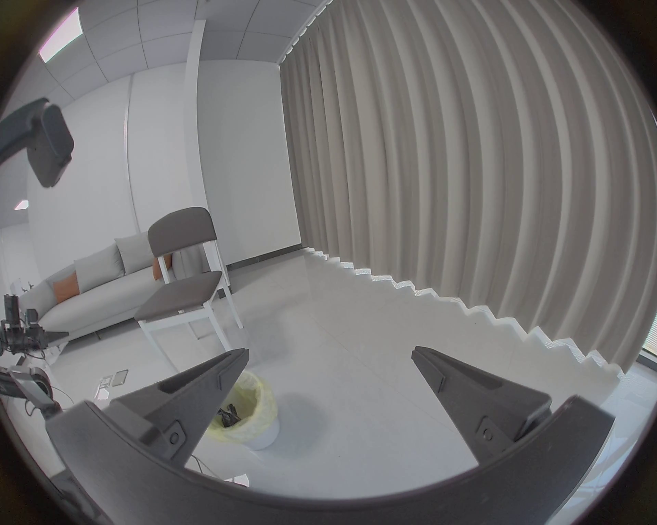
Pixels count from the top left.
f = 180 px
From the lens, the spot at pixel (181,238) is about 29.3 inches away.
The z-distance from the camera to the spot at pixel (165,234) is 27.5 inches.
The range from the camera to the spot at pixel (168,240) is 27.9 inches.
The distance separating the spot at pixel (181,238) and the spot at pixel (165,234) is roughly 3.7 inches.
